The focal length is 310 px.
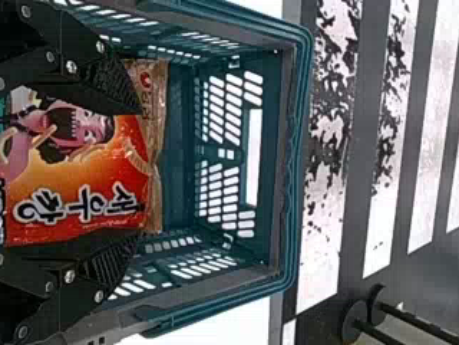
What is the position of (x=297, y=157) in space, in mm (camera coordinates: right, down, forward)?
(54, -12, 243)

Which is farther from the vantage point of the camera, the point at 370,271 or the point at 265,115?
the point at 370,271

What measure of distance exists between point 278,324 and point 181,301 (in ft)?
5.495

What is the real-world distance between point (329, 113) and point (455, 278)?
3.413 m

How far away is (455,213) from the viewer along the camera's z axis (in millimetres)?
3303

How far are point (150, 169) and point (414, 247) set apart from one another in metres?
3.074

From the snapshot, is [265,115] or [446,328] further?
[446,328]

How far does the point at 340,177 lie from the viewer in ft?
6.117

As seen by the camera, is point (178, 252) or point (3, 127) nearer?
point (3, 127)

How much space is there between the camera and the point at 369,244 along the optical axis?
2205 millimetres

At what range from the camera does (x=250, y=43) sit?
236 millimetres

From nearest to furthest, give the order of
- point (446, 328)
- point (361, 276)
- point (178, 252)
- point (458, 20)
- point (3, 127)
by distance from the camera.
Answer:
point (3, 127) → point (178, 252) → point (361, 276) → point (458, 20) → point (446, 328)

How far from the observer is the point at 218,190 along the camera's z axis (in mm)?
324

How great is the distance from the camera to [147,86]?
0.288m

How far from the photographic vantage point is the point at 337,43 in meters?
1.663

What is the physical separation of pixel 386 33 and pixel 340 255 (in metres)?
1.469

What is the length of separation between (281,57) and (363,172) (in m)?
1.966

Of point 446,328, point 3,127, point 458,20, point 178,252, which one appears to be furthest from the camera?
point 446,328

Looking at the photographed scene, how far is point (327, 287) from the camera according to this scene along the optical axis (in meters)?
1.950

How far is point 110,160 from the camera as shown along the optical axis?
266 millimetres

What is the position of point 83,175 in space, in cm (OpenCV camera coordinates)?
(-11.6, 0.3, 25.5)

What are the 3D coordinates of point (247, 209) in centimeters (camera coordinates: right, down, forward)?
(1.7, 3.4, 29.0)

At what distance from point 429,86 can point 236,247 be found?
2.797 meters
